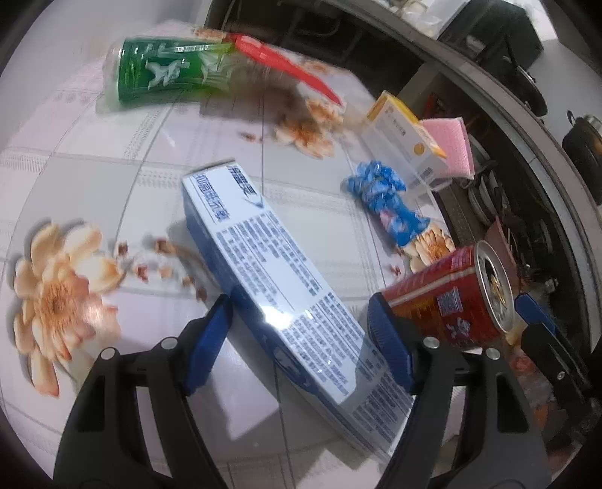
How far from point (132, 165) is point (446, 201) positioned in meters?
0.861

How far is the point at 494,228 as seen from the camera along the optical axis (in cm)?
56.2

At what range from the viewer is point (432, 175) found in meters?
0.222

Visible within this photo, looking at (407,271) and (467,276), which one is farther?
(407,271)

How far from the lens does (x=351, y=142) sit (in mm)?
276

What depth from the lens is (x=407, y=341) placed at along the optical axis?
76 millimetres

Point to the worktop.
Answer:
(94, 158)

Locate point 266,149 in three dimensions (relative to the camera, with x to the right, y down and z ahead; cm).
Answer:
(-3.3, -8.4, 20.0)

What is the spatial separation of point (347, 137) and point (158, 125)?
0.226 metres

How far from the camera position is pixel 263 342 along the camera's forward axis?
109 mm

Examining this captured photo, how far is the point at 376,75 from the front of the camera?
1.128m

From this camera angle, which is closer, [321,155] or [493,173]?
[321,155]

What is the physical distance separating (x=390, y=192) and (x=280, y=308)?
0.162m

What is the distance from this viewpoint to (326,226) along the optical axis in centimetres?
18.4

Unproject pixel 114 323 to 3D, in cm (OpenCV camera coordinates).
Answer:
(-10.0, 4.4, 8.7)

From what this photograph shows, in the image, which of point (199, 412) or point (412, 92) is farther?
point (412, 92)

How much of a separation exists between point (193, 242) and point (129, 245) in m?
0.042

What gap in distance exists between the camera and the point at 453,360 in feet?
0.198
